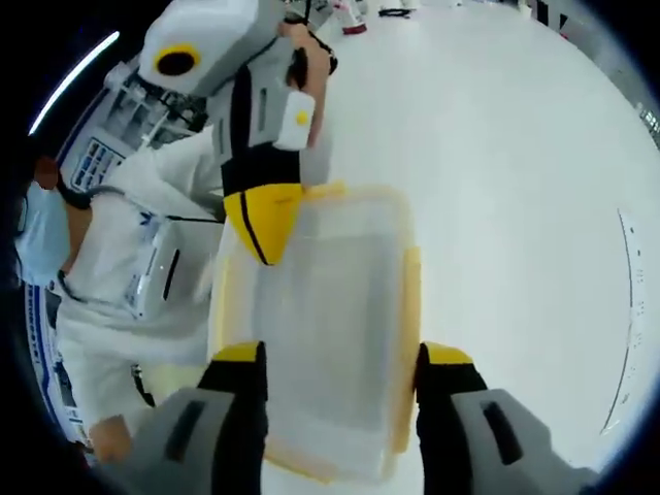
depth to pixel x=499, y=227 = 16.3 cm
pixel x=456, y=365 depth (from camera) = 7.6 cm
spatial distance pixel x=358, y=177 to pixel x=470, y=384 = 21.8 cm
